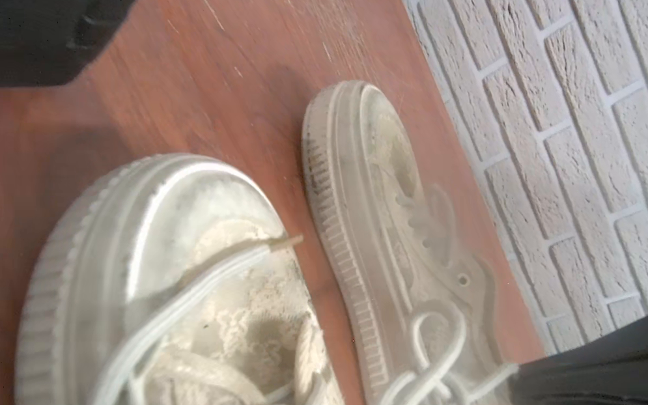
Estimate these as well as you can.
**Which has the larger depth value, the surface at x=281, y=293 or the surface at x=365, y=21?**
The surface at x=365, y=21.

**Which has the larger depth value, the surface at x=634, y=146 or the surface at x=417, y=309?**
The surface at x=634, y=146.

**Which has the larger depth value, the surface at x=184, y=189 or the surface at x=557, y=113?**
The surface at x=557, y=113.

**What depth does the camera see the surface at x=28, y=122 at?**
~161 mm.

